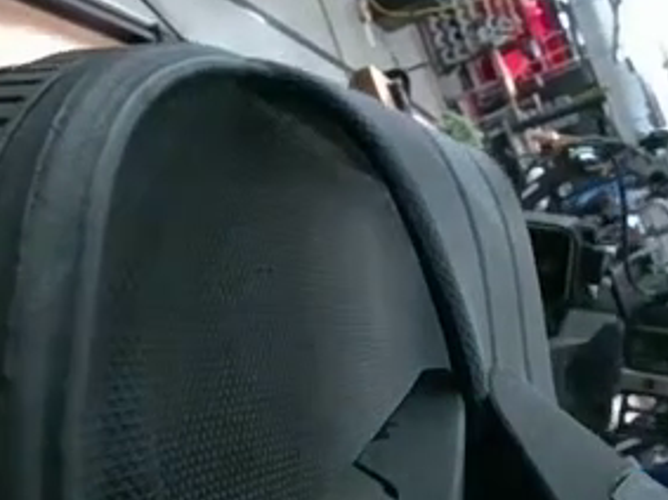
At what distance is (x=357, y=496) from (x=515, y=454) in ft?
0.064

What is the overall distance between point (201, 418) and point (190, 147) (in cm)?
4.3

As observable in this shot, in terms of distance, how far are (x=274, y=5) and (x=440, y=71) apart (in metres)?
1.860

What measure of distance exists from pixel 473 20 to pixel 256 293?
5.687 m

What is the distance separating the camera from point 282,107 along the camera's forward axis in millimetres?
133

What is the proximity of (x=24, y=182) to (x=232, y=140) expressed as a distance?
0.132 ft

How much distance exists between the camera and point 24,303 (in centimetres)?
9.2

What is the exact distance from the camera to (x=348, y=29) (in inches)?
208.22

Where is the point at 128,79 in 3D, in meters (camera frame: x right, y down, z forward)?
(-0.029, -0.024, 0.114)

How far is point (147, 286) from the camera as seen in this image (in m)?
0.120

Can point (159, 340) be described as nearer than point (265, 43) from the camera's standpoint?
Yes

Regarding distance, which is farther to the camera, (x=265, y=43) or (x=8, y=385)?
(x=265, y=43)

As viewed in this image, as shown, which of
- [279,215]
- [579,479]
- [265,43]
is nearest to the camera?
[579,479]

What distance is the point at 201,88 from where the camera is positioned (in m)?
0.122

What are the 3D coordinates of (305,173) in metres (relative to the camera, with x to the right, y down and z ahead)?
(-0.005, -0.014, 0.144)

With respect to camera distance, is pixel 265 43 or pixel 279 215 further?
pixel 265 43

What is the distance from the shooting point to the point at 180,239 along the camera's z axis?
4.92 inches

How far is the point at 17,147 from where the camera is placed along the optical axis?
0.101 m

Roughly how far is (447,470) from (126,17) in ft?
2.390

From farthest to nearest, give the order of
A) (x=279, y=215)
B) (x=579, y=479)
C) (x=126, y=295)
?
(x=279, y=215) → (x=126, y=295) → (x=579, y=479)

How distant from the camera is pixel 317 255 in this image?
0.479ft

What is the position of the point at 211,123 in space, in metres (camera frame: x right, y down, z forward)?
(-0.019, -0.020, 0.125)

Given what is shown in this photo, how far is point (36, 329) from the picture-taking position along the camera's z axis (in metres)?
0.092
